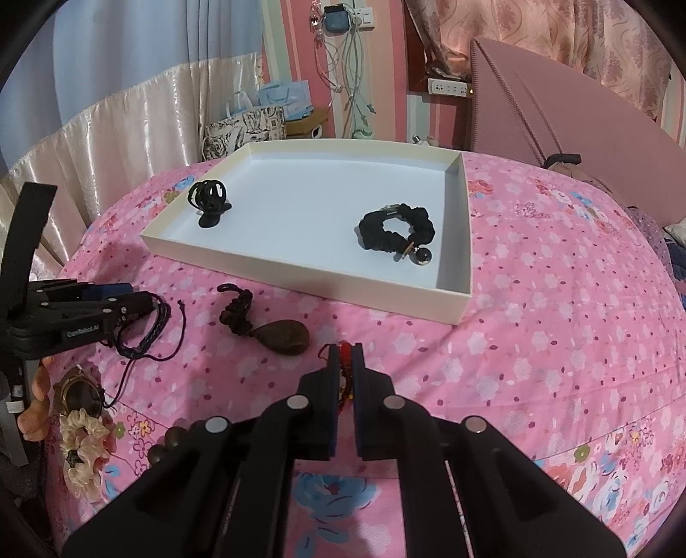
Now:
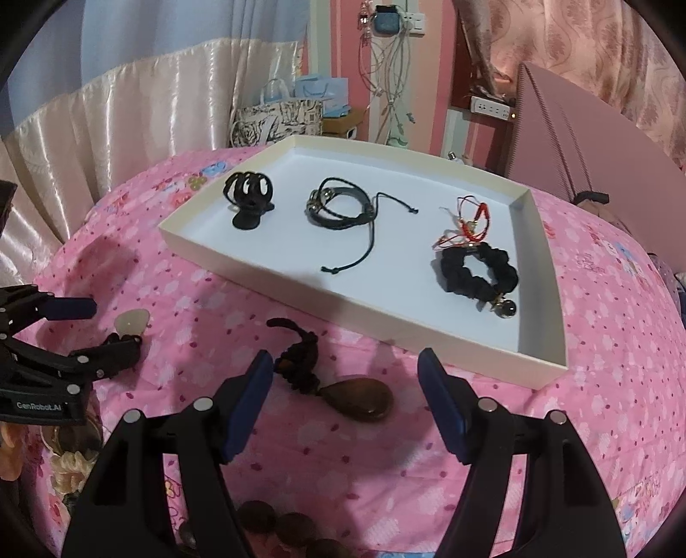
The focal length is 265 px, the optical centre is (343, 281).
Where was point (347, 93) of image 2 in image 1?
[309, 95]
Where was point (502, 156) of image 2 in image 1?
[467, 133]
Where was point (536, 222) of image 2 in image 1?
[462, 180]
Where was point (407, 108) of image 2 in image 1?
[366, 100]
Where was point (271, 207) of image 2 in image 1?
[228, 206]
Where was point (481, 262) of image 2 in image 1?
[403, 222]
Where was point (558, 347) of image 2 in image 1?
[467, 279]
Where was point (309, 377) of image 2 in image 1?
[244, 322]
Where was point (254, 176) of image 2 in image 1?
[211, 182]
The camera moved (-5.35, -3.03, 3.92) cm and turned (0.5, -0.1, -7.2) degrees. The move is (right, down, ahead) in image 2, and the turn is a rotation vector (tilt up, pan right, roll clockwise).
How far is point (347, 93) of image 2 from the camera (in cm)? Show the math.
In image 1: (309, 95)
Lens distortion: too large to triangulate
Estimated depth ≈ 80.7 cm
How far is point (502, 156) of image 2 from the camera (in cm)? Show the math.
In image 1: (467, 133)
Lens distortion: too large to triangulate
Estimated depth ≈ 77.3 cm
